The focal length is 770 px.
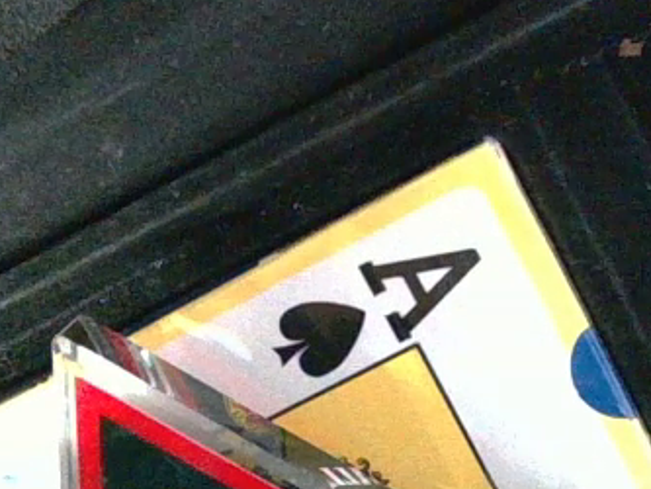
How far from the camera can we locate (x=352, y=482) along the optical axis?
90mm

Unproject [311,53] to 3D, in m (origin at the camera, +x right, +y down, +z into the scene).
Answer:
(-0.002, -0.021, 0.087)

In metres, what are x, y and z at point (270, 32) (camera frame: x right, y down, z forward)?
(-0.006, -0.024, 0.087)

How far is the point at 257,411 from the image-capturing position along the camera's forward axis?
97 millimetres

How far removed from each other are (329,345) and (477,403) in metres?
0.020

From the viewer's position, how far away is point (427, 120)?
9.2 cm

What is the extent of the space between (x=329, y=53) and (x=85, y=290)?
0.142 feet

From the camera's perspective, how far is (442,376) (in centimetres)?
9.4

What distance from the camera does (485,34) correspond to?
8.2 cm

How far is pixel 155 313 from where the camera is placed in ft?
0.329

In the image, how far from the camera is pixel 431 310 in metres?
0.094

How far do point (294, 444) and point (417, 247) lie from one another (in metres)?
0.029

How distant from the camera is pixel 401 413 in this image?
9.4 centimetres

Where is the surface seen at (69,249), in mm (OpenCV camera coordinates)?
(-31, 1, 92)

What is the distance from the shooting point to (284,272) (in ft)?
0.316

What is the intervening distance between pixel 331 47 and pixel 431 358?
3.9 cm
